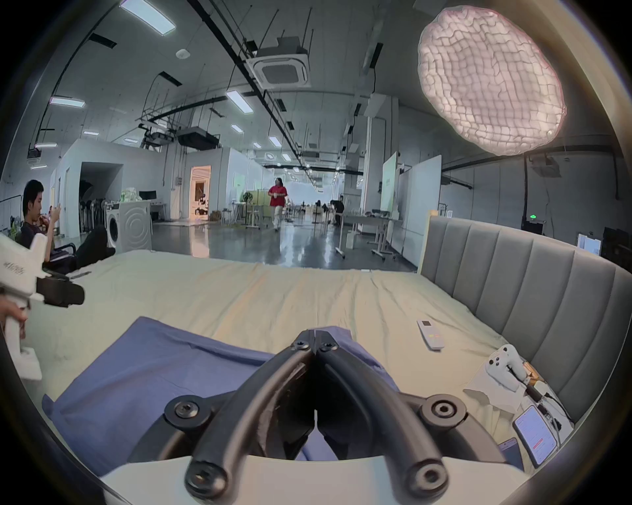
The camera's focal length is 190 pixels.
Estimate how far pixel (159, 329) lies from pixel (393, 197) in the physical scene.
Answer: Approximately 392.9 cm.
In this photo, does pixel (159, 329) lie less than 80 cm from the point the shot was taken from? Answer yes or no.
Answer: Yes.
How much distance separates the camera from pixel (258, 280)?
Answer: Approximately 76.5 cm.
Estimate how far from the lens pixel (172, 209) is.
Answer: Approximately 569.6 cm.
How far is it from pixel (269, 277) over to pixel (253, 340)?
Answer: Approximately 41.1 cm.
